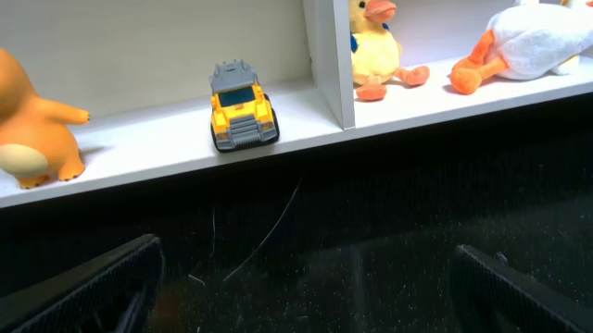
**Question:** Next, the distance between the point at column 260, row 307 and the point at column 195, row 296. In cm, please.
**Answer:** 6.6

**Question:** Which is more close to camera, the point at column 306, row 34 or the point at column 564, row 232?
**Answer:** point at column 564, row 232

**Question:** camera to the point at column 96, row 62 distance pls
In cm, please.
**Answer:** 42.5

